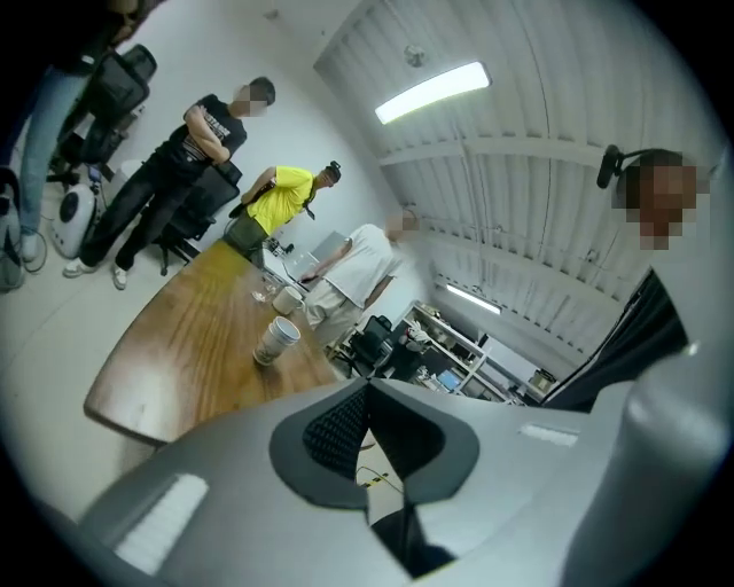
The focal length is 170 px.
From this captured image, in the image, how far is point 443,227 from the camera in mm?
2682

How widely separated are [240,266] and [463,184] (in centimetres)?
239.1

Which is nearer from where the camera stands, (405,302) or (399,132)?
(399,132)

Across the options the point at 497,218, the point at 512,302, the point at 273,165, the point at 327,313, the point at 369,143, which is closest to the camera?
the point at 327,313

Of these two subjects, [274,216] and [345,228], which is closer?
[274,216]

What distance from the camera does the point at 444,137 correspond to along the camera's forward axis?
4.588 feet

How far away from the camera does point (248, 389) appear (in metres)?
0.263

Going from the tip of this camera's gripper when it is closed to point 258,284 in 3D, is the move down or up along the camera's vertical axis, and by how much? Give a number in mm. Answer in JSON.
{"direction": "up", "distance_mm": 82}

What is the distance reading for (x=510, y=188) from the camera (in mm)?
1326

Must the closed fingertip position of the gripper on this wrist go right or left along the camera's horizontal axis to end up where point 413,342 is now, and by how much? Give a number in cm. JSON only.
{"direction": "right", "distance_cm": 52.7}

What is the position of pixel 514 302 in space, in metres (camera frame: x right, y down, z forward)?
(2.682, 0.201, 2.578)

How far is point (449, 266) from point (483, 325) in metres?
1.610

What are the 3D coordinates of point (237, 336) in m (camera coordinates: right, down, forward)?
(-0.313, 0.111, 0.357)

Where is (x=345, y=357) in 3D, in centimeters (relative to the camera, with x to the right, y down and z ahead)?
(-34.2, 108.2, 270.5)

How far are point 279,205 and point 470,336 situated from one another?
4.664 m

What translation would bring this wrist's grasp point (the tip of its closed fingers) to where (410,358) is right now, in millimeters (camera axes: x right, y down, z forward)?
(528, 782, 1916)

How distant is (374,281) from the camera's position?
4.422 ft

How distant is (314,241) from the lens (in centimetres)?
219.8

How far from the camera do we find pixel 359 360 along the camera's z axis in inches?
106.33

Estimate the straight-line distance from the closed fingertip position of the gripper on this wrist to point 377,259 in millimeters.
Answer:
1249

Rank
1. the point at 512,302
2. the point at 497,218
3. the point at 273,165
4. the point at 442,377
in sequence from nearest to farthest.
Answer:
the point at 273,165 → the point at 497,218 → the point at 442,377 → the point at 512,302

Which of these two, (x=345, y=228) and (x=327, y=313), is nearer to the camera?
(x=327, y=313)

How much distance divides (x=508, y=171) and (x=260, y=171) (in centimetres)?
258.5

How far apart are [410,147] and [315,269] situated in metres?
2.010

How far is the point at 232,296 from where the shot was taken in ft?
1.540

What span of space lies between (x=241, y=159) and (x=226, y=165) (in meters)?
0.206

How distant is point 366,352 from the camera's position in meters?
2.786
